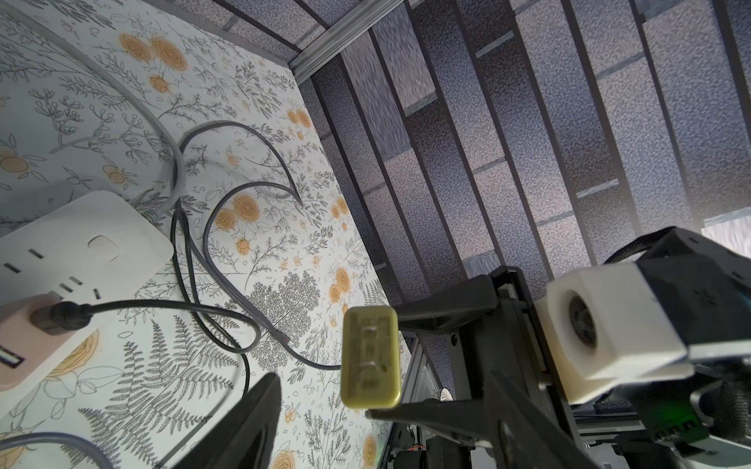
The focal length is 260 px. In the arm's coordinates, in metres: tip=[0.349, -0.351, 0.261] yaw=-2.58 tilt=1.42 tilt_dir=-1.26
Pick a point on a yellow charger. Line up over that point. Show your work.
Yellow charger: pixel (371, 375)
Spot straight below the gripper: (94, 454)
Error right in the picture ≈ 0.015 m
Error up in the picture ≈ 0.009 m
Picture right, in the arm's axes = (cos(yaw), sin(yaw)) = (cos(-2.58), sin(-2.58)) = (-0.846, -0.533)
Picture up, in the arm's axes = (-sin(yaw), cos(yaw)) = (0.533, -0.846)
Move = error right × picture right + error up × picture up = 0.015 × (-0.846, -0.533) + 0.009 × (0.533, -0.846) = (-0.008, -0.016) m
New position = tip + move = (0.349, -0.351) + (-0.008, -0.016) = (0.341, -0.367) m
Length of the move = √((-0.008)² + (-0.016)²) = 0.018 m
Already lined up (within 0.02 m)? 0.018 < 0.02, so yes
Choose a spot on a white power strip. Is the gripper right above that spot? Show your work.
White power strip: pixel (84, 255)
Spot straight below the gripper: (94, 454)
Error right in the picture ≈ -0.082 m
Error up in the picture ≈ 0.094 m
Picture right, in the arm's axes = (cos(yaw), sin(yaw)) = (cos(-2.58), sin(-2.58)) = (-0.846, -0.533)
Picture up, in the arm's axes = (-sin(yaw), cos(yaw)) = (0.533, -0.846)
Move = error right × picture right + error up × picture up = -0.082 × (-0.846, -0.533) + 0.094 × (0.533, -0.846) = (0.119, -0.036) m
New position = tip + move = (0.349, -0.351) + (0.119, -0.036) = (0.468, -0.387) m
Length of the move = √(0.119² + (-0.036)²) = 0.124 m
Lined up (within 0.02 m)? 0.124 ≥ 0.02, so no
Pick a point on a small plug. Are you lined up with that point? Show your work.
Small plug: pixel (71, 318)
Spot straight below the gripper: (94, 454)
Error right in the picture ≈ -0.069 m
Error up in the picture ≈ 0.033 m
Picture right, in the arm's axes = (cos(yaw), sin(yaw)) = (cos(-2.58), sin(-2.58)) = (-0.846, -0.533)
Picture up, in the arm's axes = (-sin(yaw), cos(yaw)) = (0.533, -0.846)
Move = error right × picture right + error up × picture up = -0.069 × (-0.846, -0.533) + 0.033 × (0.533, -0.846) = (0.076, 0.009) m
New position = tip + move = (0.349, -0.351) + (0.076, 0.009) = (0.425, -0.342) m
Length of the move = √(0.076² + 0.009²) = 0.077 m
Lined up (within 0.02 m)? 0.077 ≥ 0.02, so no
